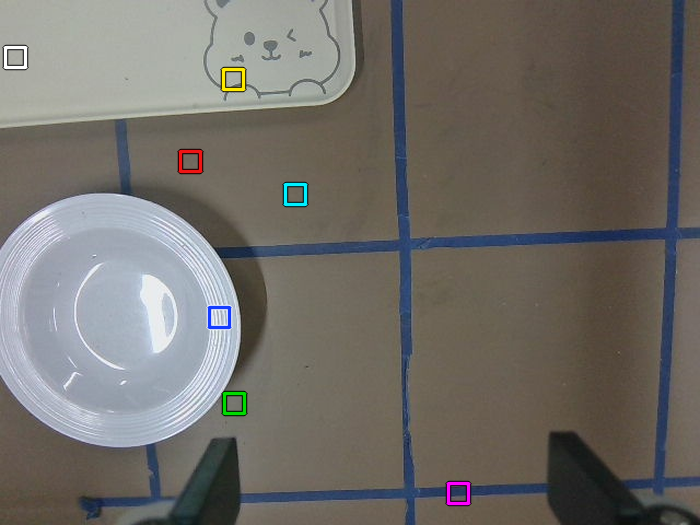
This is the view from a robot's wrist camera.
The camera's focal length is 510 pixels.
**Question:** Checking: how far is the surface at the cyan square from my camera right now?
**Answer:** 18 in

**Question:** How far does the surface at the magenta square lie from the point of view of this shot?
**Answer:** 19 in

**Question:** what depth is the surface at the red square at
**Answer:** 18 in

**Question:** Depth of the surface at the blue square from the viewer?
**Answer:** 17 in

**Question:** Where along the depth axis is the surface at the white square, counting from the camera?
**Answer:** 17 in

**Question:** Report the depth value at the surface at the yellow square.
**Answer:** 17 in

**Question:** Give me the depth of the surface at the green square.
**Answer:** 19 in

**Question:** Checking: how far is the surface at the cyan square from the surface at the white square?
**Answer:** 10 in

